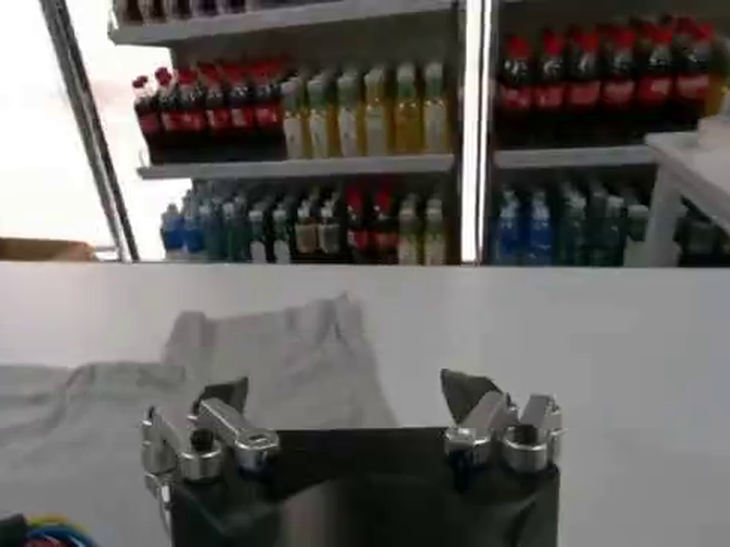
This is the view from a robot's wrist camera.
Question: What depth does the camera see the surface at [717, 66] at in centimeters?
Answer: 107.2 cm

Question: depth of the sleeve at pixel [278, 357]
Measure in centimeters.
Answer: 41.4 cm

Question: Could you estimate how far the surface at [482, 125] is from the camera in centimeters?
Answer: 106.7 cm

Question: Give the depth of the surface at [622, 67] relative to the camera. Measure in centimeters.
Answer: 109.4 cm

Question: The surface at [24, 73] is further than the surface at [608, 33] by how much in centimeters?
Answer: 85.0 cm

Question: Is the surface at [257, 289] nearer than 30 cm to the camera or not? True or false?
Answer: false

